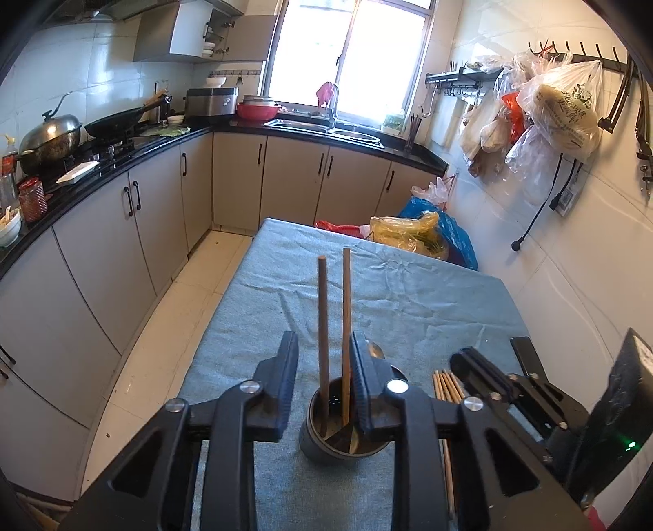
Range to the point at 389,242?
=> 907mm
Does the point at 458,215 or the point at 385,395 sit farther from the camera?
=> The point at 458,215
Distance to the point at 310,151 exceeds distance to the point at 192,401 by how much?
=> 1093mm
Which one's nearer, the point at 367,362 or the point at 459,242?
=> The point at 367,362
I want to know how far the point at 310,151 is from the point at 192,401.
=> 1400mm
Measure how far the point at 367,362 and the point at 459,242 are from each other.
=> 1003mm
